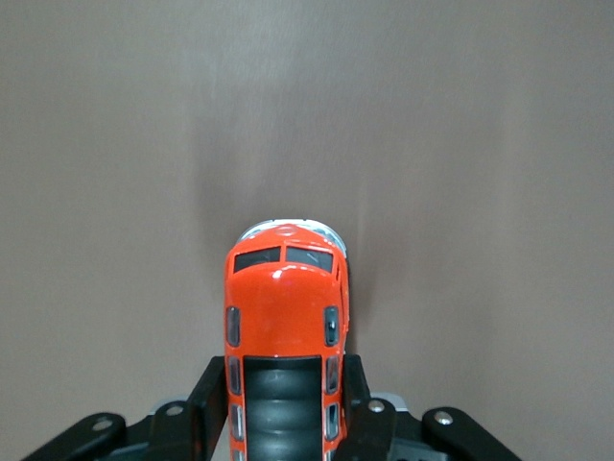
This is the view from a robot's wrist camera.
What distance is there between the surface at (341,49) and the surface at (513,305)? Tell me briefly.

It's about 14.2 cm.

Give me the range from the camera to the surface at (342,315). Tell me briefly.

Approximately 13.4 cm.

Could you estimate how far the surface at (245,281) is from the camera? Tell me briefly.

Around 12.7 cm.

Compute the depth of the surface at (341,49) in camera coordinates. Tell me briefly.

I'd estimate 16.2 cm.

